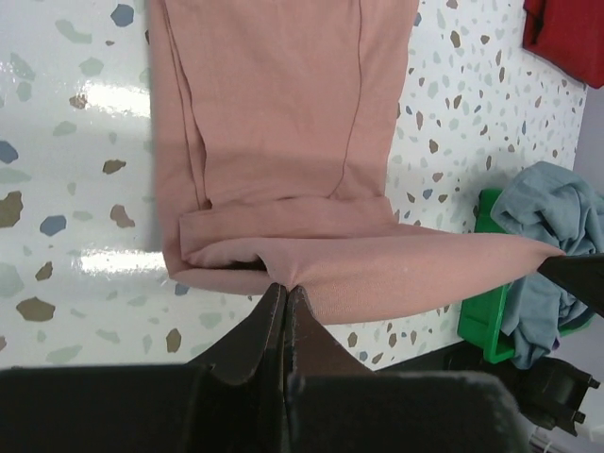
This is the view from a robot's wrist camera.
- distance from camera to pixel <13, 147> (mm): 219
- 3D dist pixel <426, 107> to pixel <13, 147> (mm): 384
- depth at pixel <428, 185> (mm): 448
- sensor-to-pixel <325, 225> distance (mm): 344
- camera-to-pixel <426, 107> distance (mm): 422
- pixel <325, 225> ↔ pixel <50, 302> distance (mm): 220
